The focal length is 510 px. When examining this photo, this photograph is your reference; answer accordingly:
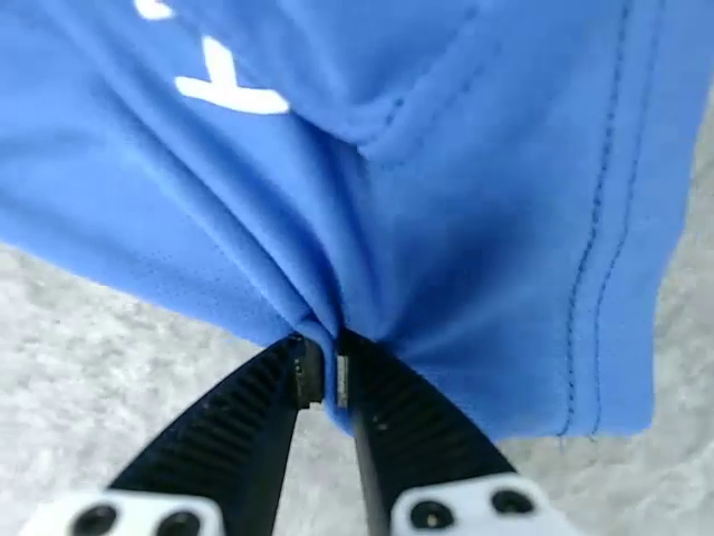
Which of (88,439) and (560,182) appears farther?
(88,439)

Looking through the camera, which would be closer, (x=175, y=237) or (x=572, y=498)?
(x=175, y=237)

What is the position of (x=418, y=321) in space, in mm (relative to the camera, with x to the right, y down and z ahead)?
(17, 13, 116)

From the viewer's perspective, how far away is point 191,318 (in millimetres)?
109

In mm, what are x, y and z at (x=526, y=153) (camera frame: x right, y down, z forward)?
(34, -20, 94)

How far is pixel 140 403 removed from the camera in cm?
12.4

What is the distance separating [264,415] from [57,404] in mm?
63

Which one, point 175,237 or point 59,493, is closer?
point 175,237

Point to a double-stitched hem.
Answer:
[608,223]

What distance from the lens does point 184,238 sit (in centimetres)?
10.4

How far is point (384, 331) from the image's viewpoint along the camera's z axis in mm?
119

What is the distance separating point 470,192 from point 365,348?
43 mm

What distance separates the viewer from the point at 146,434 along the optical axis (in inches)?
5.12

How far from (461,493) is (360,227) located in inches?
2.09

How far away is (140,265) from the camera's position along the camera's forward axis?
104 millimetres

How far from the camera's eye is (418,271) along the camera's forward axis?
111 mm

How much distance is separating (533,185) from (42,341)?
0.360ft

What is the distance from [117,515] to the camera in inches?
2.87
